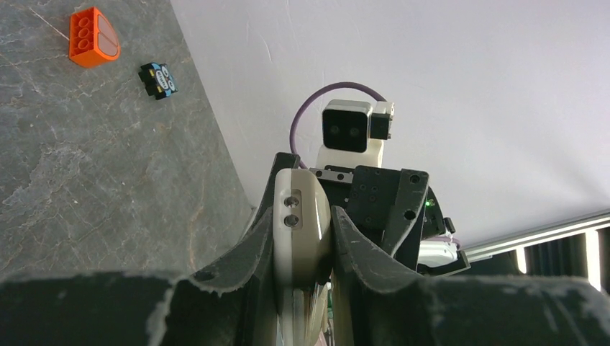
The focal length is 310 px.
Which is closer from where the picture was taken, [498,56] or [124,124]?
[124,124]

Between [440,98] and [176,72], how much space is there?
0.592m

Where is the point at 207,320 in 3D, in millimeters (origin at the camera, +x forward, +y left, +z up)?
(46, 15, -22)

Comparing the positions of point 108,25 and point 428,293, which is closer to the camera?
point 428,293

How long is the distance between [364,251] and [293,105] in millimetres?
696

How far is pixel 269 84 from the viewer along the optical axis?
2.441 ft

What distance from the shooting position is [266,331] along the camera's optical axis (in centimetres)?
8.4

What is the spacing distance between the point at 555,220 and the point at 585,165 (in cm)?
16.1

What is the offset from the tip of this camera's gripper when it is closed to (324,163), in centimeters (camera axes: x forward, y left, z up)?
(14.6, -1.6, 2.9)

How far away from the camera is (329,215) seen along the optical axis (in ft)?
0.399

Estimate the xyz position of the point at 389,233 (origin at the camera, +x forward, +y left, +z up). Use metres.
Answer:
(0.206, -0.053, -0.039)

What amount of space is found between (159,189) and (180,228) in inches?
2.54

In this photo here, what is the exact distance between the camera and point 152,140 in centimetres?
44.9

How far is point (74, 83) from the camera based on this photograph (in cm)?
33.2

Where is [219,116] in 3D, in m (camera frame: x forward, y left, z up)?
(0.760, 0.221, 0.140)

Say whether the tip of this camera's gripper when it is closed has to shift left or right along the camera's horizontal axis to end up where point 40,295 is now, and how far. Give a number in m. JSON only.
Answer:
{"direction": "left", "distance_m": 0.027}

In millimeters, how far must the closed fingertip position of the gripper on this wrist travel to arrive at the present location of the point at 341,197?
128

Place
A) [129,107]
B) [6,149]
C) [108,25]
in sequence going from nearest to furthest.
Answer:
1. [6,149]
2. [108,25]
3. [129,107]

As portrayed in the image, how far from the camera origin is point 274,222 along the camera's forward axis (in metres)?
0.112

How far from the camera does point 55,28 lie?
32.9cm

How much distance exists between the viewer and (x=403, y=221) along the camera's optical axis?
8.45 inches

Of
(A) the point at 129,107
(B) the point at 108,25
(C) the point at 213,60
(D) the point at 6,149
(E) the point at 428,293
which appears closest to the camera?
(E) the point at 428,293

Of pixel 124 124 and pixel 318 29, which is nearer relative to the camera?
pixel 124 124

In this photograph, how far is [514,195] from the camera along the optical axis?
0.816 metres

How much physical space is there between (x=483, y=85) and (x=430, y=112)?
0.135 m

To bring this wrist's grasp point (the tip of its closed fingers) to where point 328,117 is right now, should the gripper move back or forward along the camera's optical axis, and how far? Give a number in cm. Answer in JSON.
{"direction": "forward", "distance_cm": 13.2}

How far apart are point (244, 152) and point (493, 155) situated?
63.2 cm
